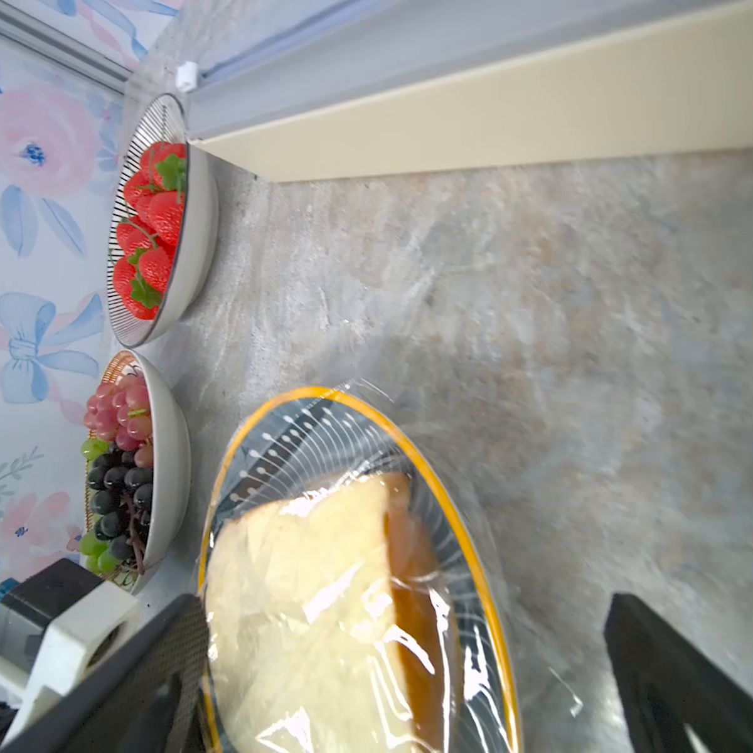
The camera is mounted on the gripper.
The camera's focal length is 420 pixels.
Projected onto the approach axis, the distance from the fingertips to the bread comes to 27 mm.
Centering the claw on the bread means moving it 29 mm to the left and 65 mm down.
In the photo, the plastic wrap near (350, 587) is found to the left of the gripper.
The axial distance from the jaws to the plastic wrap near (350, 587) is 39 mm.
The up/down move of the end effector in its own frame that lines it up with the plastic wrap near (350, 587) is 40 mm down.
